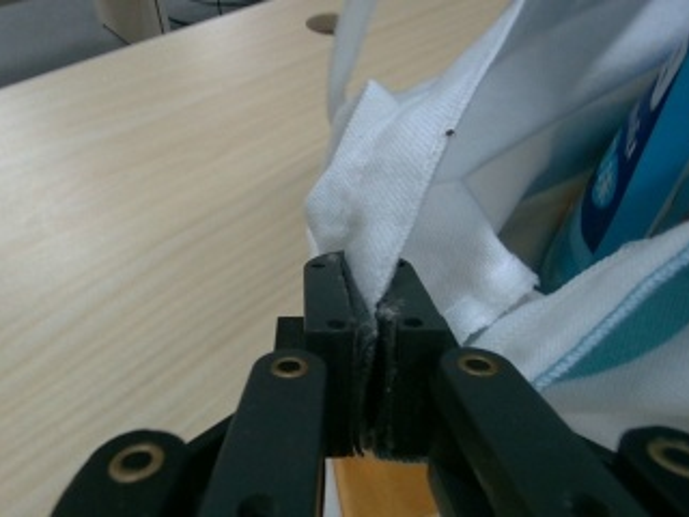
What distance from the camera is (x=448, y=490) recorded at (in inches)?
2.75

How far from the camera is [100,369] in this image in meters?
0.20

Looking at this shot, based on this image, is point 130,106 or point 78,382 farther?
point 130,106

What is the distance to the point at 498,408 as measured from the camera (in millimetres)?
63

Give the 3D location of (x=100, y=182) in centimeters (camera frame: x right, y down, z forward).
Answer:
(-14.9, -4.7, 27.6)

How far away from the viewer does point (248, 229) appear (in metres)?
0.26

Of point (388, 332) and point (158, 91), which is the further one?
point (158, 91)

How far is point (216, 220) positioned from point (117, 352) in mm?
90

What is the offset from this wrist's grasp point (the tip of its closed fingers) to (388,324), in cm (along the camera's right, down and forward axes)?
(0.5, 0.4, -2.9)

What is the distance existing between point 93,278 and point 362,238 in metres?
0.17

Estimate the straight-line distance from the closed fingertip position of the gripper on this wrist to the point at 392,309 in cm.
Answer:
2.7

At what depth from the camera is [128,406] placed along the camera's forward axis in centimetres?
18.5

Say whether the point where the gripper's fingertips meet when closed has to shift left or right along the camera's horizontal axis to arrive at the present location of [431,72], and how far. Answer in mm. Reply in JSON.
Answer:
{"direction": "right", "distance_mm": 68}

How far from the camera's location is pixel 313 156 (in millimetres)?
302

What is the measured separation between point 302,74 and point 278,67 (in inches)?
0.89

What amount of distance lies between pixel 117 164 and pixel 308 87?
0.16 meters

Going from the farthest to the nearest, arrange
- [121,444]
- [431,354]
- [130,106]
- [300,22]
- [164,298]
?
[300,22] > [130,106] > [164,298] > [431,354] > [121,444]

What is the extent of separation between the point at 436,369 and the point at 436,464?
1.5 cm

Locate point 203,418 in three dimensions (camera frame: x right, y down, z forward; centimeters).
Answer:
(-5.7, 6.4, 18.4)

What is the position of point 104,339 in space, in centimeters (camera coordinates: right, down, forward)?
(-10.9, 3.7, 20.5)

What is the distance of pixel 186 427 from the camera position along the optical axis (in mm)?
181

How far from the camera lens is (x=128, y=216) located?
10.15 inches

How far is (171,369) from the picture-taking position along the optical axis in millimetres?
197

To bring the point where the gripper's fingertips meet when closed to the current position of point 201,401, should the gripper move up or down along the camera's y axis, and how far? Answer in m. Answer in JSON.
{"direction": "down", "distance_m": 0.051}

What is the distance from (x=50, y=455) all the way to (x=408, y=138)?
174mm

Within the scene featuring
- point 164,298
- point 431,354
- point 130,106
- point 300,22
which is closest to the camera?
point 431,354

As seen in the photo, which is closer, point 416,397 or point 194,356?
point 416,397
